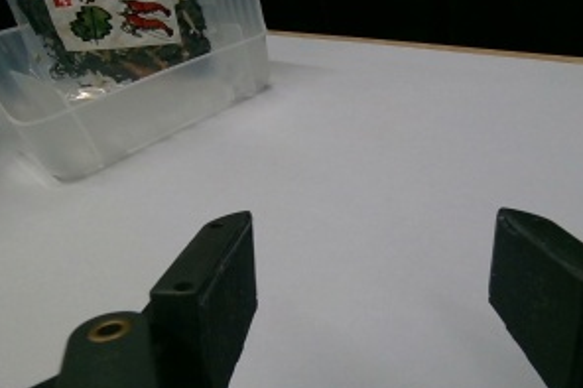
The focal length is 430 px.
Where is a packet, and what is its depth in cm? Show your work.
Position in the image: (117, 24)
Edge pixels: (24, 37), (205, 37)
Span in pixels = 205 - 24 = 181 px
Physical span: about 14.7 cm
Distance = focal length * physical span / span in pixels = 430 * 14.7 / 181 = 34.9 cm
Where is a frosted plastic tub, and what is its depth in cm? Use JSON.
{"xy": [75, 136], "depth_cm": 30.2}
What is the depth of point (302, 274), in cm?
20.4
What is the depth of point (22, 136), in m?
0.295
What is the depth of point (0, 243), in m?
0.263
